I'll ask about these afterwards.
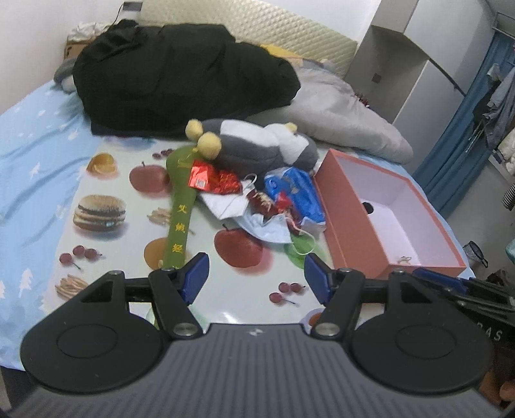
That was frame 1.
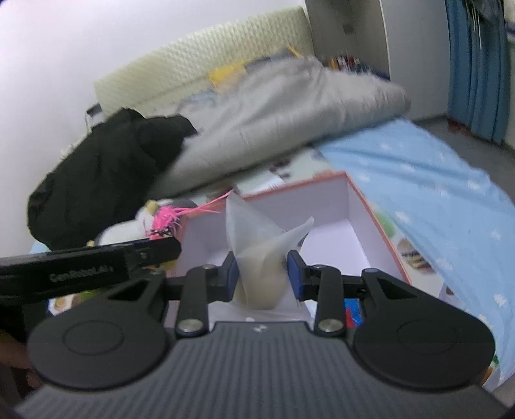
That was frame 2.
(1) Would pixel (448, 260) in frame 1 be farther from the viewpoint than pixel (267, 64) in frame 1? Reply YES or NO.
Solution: NO
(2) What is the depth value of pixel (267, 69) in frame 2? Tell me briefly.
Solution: Pixel (267, 69) in frame 2 is at a depth of 1162 mm.
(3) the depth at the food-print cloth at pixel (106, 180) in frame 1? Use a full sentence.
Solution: Looking through the camera, the food-print cloth at pixel (106, 180) in frame 1 is about 398 mm away.
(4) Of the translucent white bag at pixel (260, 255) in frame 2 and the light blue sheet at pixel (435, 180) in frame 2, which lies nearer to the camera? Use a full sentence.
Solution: Comparing how far the translucent white bag at pixel (260, 255) in frame 2 and the light blue sheet at pixel (435, 180) in frame 2 are from the camera, the nearer is the translucent white bag.
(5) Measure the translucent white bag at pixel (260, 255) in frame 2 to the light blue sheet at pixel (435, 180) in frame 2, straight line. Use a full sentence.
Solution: The vector from the translucent white bag at pixel (260, 255) in frame 2 to the light blue sheet at pixel (435, 180) in frame 2 has a length of 527 mm.
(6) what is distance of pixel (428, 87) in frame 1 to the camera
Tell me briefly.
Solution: The camera depth at pixel (428, 87) in frame 1 is 1523 mm.
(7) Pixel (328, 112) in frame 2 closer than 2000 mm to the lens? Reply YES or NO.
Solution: YES
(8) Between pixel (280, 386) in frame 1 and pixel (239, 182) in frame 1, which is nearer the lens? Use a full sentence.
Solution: Of pixel (239, 182) in frame 1 and pixel (280, 386) in frame 1, the lower depth value goes to pixel (280, 386) in frame 1.
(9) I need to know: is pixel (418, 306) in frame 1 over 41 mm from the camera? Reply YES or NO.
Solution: YES
